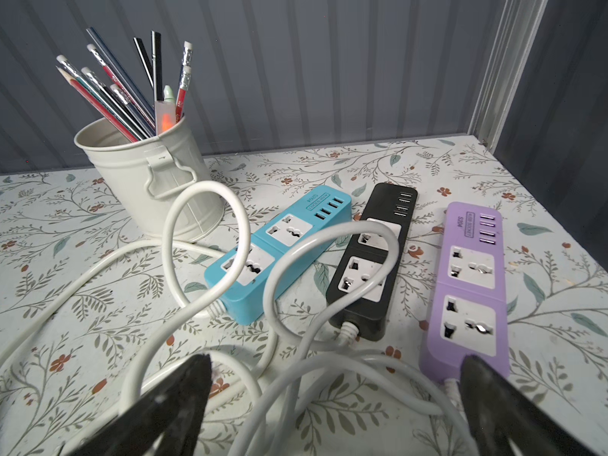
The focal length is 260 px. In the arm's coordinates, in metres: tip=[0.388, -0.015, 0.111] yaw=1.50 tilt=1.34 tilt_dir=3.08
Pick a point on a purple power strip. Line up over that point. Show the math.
Purple power strip: pixel (467, 284)
Where the gripper would land: (344, 442)
Error right in the picture ≈ 0.095 m
Error up in the picture ≈ 0.082 m
Picture right, in the arm's axes = (cos(yaw), sin(yaw)) = (cos(1.50), sin(1.50)) = (0.071, 0.997)
Picture up, in the arm's axes = (-sin(yaw), cos(yaw)) = (-0.997, 0.071)
Move = error right * picture right + error up * picture up = 0.095 * (0.071, 0.997) + 0.082 * (-0.997, 0.071) = (-0.075, 0.101) m
Target = tip + move = (0.388, -0.015) + (-0.075, 0.101) = (0.313, 0.086) m
Length of the move = sqrt((-0.075)^2 + 0.101^2) = 0.126 m
Already lined up (within 0.02 m)? 0.126 >= 0.02, so no
